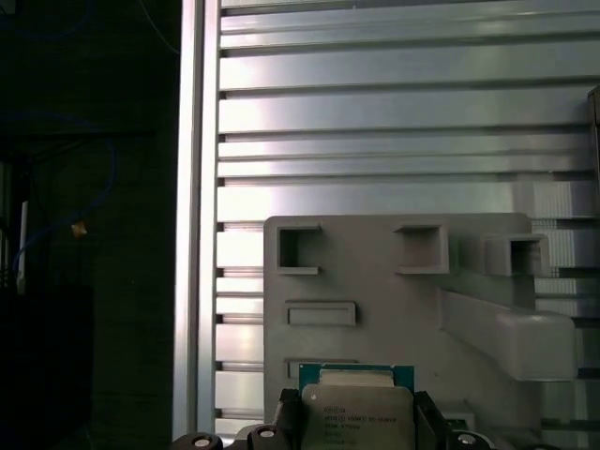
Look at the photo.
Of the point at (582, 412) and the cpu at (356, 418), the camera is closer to the cpu at (356, 418).
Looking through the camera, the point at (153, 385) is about 114.2 cm away.
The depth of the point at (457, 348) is 29.3 cm.
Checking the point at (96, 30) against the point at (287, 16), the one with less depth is the point at (287, 16).
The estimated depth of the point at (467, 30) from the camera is 31.6 cm.
